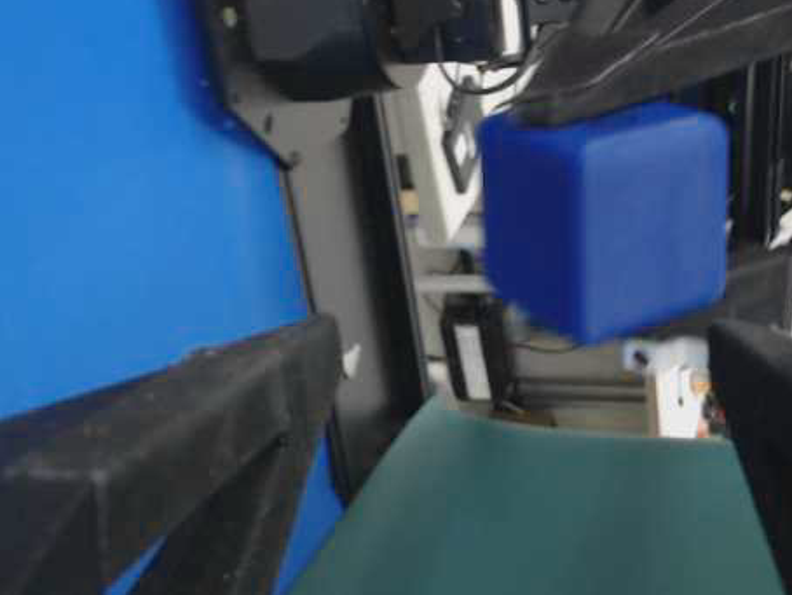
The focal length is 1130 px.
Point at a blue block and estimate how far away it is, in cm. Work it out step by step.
Position in the image: (602, 208)
Edge pixels: (486, 228), (725, 219)
Apparent span = √((725 - 486)² + (228 - 219)²) = 239 px
Actual span ≈ 5.0 cm
Depth = focal length × actual span / apparent span = 1130 × 5.0 / 239 = 23.6 cm
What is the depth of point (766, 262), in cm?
28.4
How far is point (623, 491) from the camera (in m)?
0.85
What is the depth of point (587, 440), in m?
0.92
